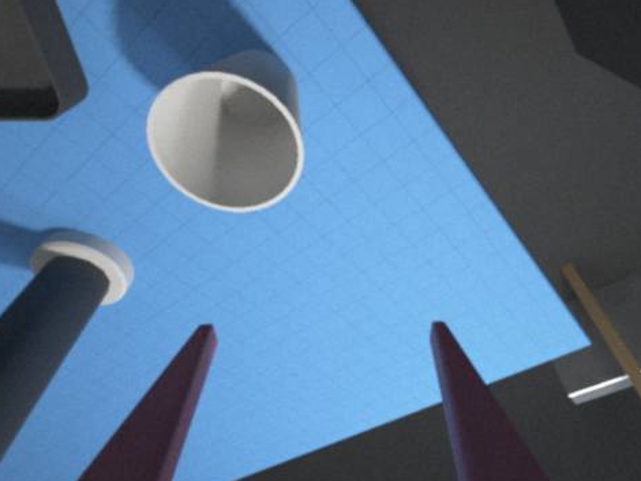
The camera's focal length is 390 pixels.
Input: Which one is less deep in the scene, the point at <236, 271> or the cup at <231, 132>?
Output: the cup at <231, 132>
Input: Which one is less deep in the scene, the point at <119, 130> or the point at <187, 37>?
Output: the point at <187, 37>
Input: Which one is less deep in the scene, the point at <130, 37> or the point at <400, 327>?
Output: the point at <130, 37>
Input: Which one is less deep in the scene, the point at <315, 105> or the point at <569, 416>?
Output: the point at <315, 105>
